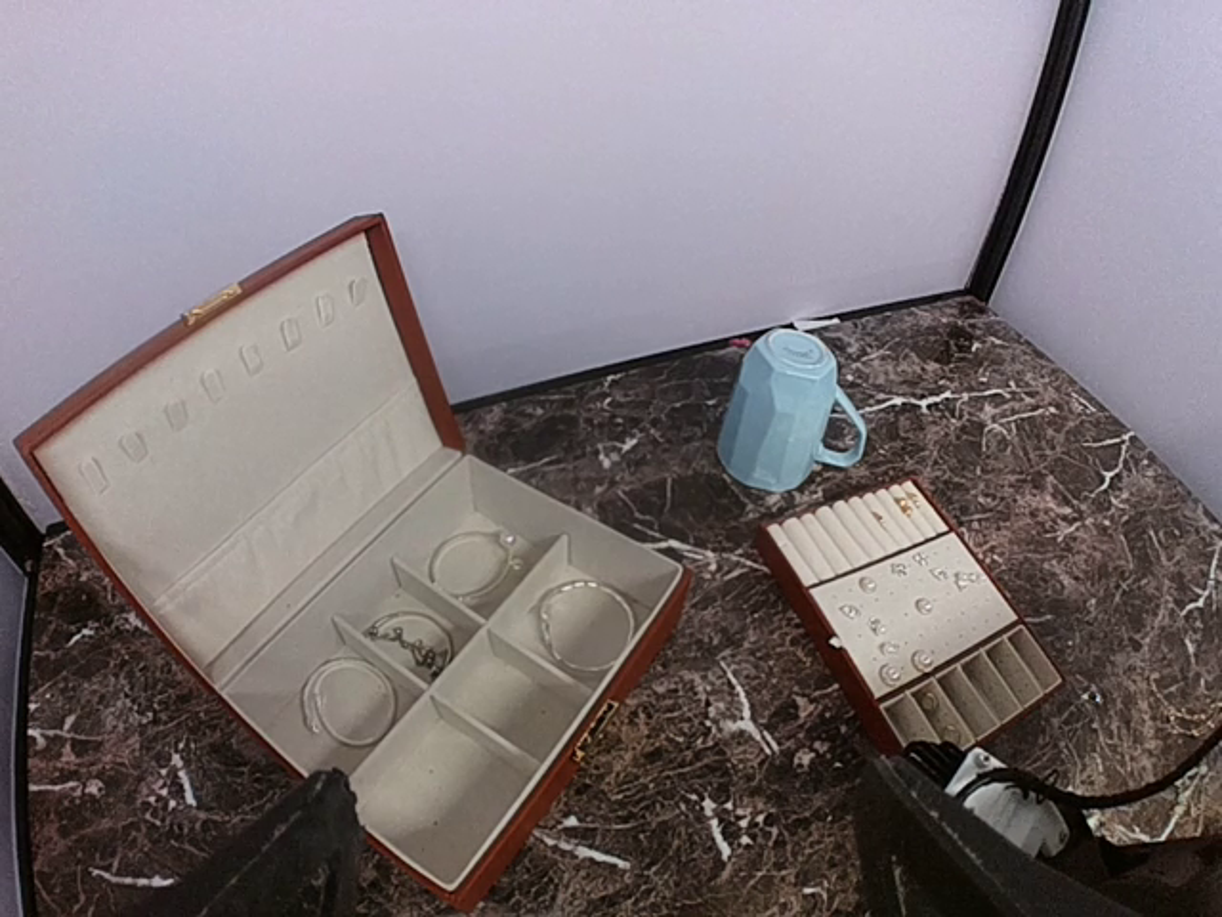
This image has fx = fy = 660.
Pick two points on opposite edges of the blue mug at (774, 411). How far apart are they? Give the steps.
Real size ≈ 9.8 cm
Opposite edges: (723, 426), (844, 392)
Apparent size = √((844 - 723)² + (426 - 392)²) = 126 px
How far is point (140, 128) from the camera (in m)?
0.315
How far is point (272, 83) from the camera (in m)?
0.340
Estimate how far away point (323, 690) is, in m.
0.364
